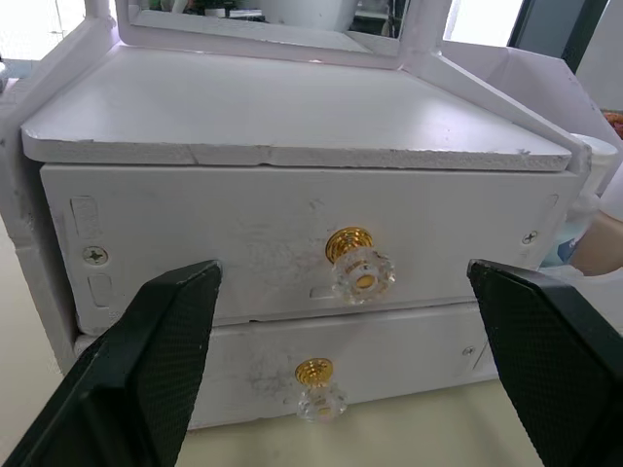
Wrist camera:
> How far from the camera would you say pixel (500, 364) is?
Approximately 0.086 meters.
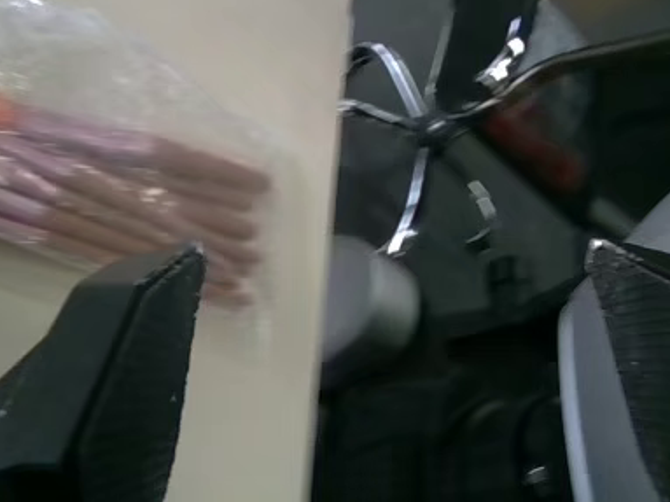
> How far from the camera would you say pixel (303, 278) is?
Approximately 0.234 meters.
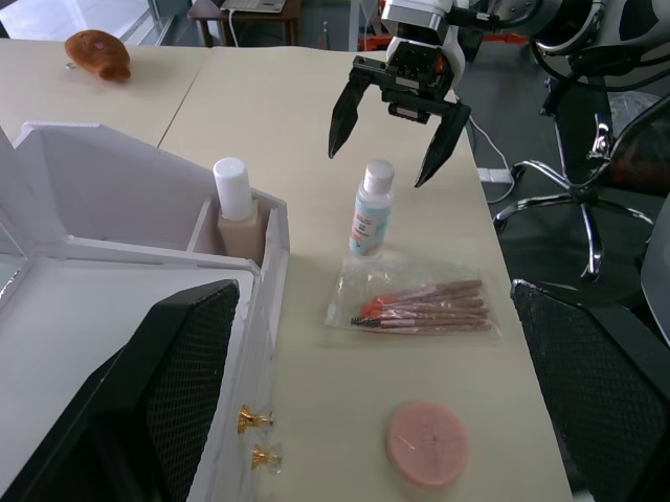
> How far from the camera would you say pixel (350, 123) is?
Approximately 0.361 meters.
